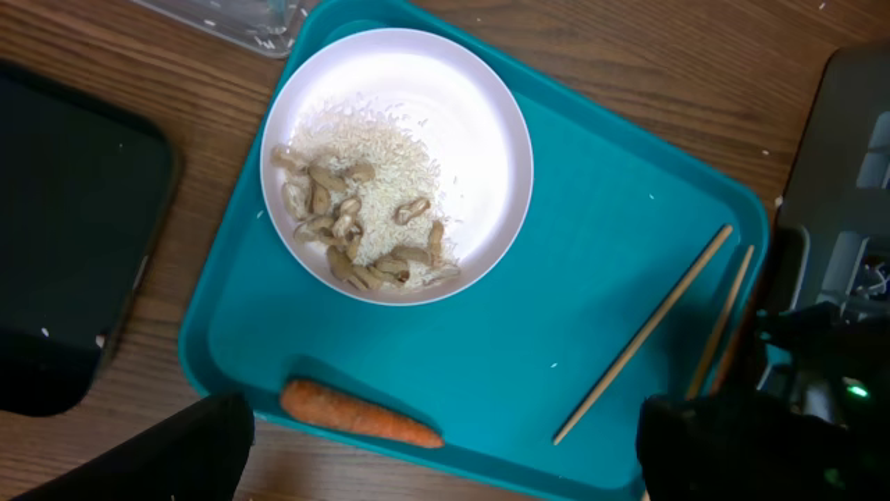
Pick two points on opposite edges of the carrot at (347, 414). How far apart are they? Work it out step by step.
True size: about 12.7 cm
Edge pixels: (282, 393), (442, 446)
Size in the image = sqrt((442 - 282)^2 + (446 - 393)^2) = 169 px
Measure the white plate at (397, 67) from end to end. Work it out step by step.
True size: about 18.4 cm
Edge pixels: (396, 29), (396, 304)
Size in the image = 304 - 29 = 275 px
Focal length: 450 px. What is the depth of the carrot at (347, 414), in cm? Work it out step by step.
Distance from the camera = focal length * true size / size in the image = 450 * 12.7 / 169 = 33.8 cm
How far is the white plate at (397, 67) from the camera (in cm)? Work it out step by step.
Distance from the camera = focal length * true size / size in the image = 450 * 18.4 / 275 = 30.1 cm
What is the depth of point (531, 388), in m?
0.37
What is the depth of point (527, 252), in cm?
35.5
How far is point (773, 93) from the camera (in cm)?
39.1
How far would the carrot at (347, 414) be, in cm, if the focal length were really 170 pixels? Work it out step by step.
Distance from the camera = focal length * true size / size in the image = 170 * 12.7 / 169 = 12.8 cm
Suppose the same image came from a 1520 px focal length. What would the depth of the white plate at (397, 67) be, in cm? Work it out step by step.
Distance from the camera = focal length * true size / size in the image = 1520 * 18.4 / 275 = 101.7 cm
